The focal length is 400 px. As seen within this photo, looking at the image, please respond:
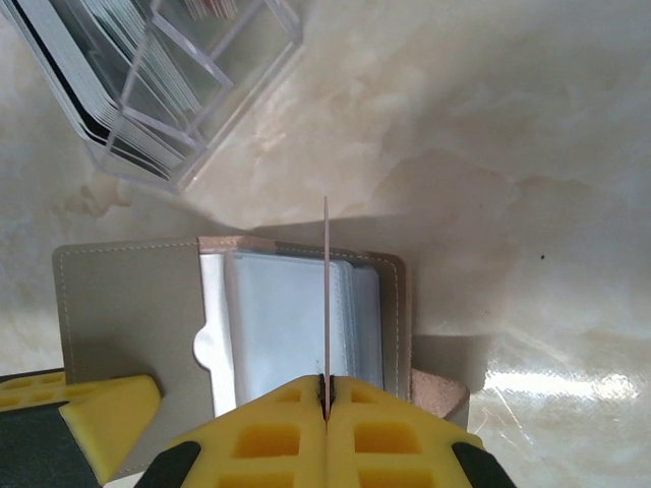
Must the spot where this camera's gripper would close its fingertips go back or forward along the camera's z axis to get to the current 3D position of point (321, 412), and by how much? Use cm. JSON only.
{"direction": "back", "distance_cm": 2.0}

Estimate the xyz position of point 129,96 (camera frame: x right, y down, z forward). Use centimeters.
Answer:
(-6.1, -4.8, 12.4)

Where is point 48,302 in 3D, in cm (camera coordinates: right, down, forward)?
(-19.4, 3.8, 27.7)

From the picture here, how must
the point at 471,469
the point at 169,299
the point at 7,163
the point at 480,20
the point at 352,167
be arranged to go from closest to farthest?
the point at 471,469 < the point at 480,20 < the point at 352,167 < the point at 169,299 < the point at 7,163

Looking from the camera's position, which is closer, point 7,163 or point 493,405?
point 493,405

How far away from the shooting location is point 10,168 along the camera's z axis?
26.7 cm

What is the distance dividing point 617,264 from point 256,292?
0.405 ft

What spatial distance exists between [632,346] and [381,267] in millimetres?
78

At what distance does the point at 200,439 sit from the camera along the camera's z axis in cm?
6.4

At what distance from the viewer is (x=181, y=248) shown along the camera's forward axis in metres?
0.174

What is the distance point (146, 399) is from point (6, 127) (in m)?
0.214

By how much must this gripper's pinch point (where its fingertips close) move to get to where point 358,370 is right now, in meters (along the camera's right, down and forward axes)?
(0.011, 0.008, 0.049)

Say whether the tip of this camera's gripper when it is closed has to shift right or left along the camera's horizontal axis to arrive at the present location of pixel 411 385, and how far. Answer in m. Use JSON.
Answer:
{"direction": "right", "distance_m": 0.031}

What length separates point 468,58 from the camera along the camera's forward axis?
12.1 cm

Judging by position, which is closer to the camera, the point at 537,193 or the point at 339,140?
the point at 537,193

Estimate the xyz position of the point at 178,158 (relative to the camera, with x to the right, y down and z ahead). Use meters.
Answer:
(-0.063, -0.039, 0.171)

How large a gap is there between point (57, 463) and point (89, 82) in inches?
5.24

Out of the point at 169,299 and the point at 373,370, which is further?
the point at 169,299

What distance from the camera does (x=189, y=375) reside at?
182 mm

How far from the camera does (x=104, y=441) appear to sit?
0.496 feet

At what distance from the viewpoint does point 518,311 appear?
0.128 metres

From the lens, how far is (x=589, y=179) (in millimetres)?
112

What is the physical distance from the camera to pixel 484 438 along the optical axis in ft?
0.465

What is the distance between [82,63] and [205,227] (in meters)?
0.082

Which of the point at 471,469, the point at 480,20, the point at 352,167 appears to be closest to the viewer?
the point at 471,469

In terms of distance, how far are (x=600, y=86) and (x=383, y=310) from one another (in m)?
0.095

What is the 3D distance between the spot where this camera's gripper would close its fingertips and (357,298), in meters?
0.053
